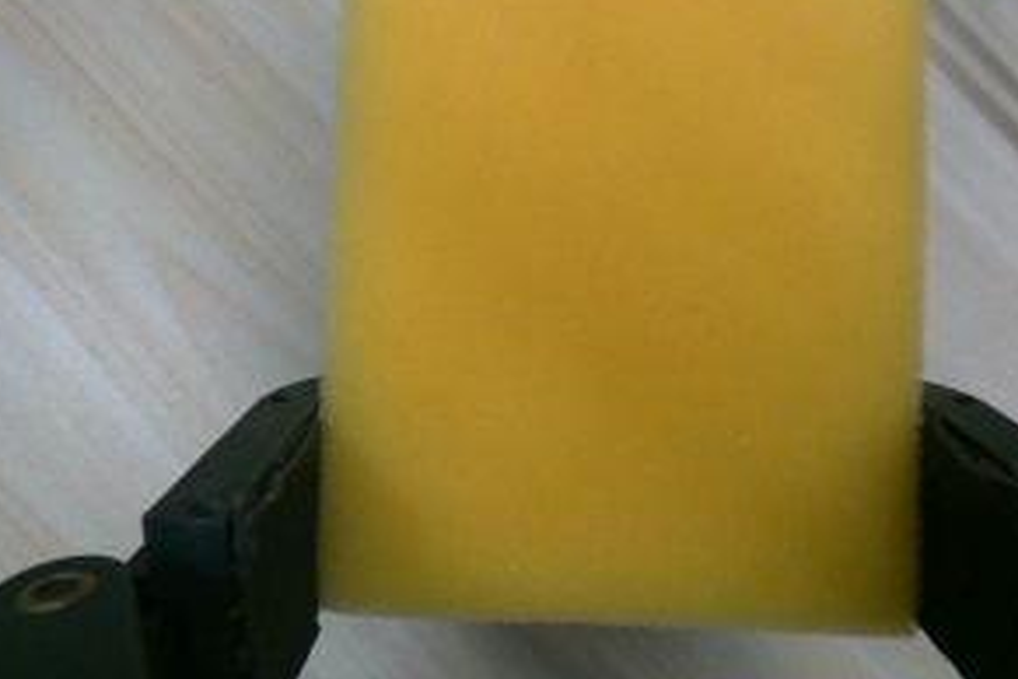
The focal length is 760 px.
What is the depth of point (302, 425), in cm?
8.3
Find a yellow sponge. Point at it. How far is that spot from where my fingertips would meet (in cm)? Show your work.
Where the fingertips would meet: pixel (604, 418), depth ≈ 11.2 cm
Yellow sponge: pixel (624, 299), depth ≈ 8.2 cm
Ahead = object depth - fingertip depth = 8.2 - 11.2 = -3.0 cm
Right of the fingertips ≈ 0.0 cm
Down from the fingertips ≈ -1.5 cm
Distance = √(ahead² + right² + down²) = √((-3.0)² + 0.0² + (-1.5)²) = 3.4 cm
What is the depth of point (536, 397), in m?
0.082
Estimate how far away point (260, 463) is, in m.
0.073
